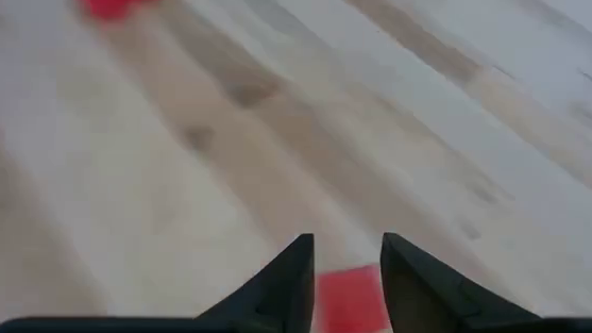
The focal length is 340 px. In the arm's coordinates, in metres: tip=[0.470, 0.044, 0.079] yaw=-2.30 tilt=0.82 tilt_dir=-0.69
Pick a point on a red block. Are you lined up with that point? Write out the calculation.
Red block: at (350, 300)
Spot straight below the gripper: (342, 293)
Offset right in the image ≈ 0.004 m
Offset up in the image ≈ -0.003 m
Image right, in the arm's axes = (cos(yaw), sin(yaw)) = (cos(-2.30), sin(-2.30)) = (-0.666, -0.746)
Image up, in the arm's axes = (-sin(yaw), cos(yaw)) = (0.746, -0.666)
Move = offset right · image right + offset up · image up = 0.004 · (-0.666, -0.746) + (-0.003) · (0.746, -0.666) = (-0.005, -0.001) m
New position = tip + move = (0.470, 0.044) + (-0.005, -0.001) = (0.465, 0.043) m
Length of the move = √((-0.005)² + (-0.001)²) = 0.005 m
Lined up (within 0.02 m)? 0.005 < 0.02, so yes
